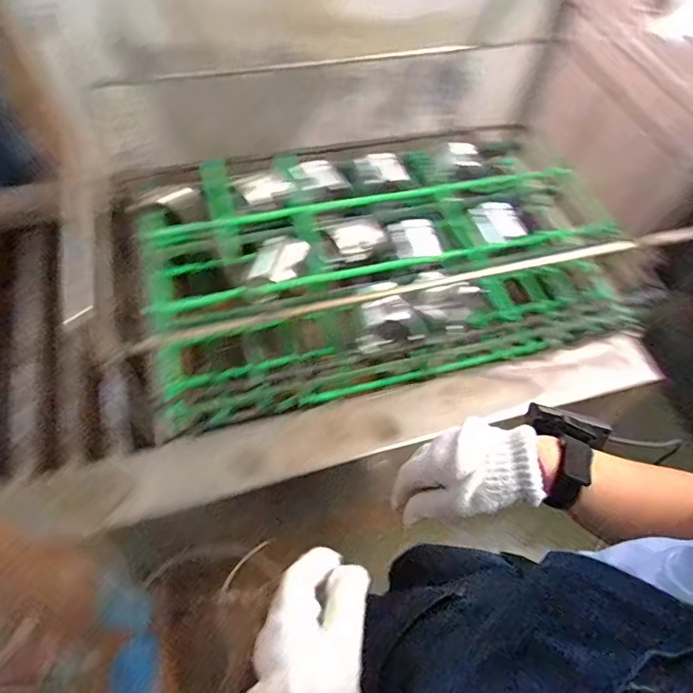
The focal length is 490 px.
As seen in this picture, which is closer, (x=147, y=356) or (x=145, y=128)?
(x=147, y=356)

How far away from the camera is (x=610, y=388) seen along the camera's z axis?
2.542ft

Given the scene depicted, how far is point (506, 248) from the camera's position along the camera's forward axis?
0.811m

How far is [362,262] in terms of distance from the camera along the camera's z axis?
81.3 cm

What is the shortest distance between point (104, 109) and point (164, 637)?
4.296ft

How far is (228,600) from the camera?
1.176m

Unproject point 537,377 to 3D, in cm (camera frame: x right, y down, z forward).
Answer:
(29.7, 4.9, 76.1)

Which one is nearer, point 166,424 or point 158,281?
point 166,424

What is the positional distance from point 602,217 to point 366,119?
0.793 m

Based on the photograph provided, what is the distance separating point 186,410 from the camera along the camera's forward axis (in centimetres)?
72.3

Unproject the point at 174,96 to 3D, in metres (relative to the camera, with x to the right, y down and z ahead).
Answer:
(-0.454, -0.659, 1.294)

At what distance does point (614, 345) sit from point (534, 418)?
0.448 m

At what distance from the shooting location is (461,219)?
2.915 ft

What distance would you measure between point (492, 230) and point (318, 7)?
88.7cm

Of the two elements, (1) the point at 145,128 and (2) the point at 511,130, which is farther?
(1) the point at 145,128

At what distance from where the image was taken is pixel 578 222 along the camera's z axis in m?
0.992

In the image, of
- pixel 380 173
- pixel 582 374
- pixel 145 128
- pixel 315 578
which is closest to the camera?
pixel 315 578

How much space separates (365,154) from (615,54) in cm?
44.2

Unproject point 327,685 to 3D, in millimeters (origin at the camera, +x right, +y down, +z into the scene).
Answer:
(-13, 228, 329)

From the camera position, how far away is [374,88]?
144.3 cm

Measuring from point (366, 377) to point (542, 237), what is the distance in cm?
39.6

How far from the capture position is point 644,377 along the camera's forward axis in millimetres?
786

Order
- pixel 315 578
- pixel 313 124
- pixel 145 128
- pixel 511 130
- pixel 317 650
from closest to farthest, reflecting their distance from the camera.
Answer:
1. pixel 317 650
2. pixel 315 578
3. pixel 511 130
4. pixel 145 128
5. pixel 313 124
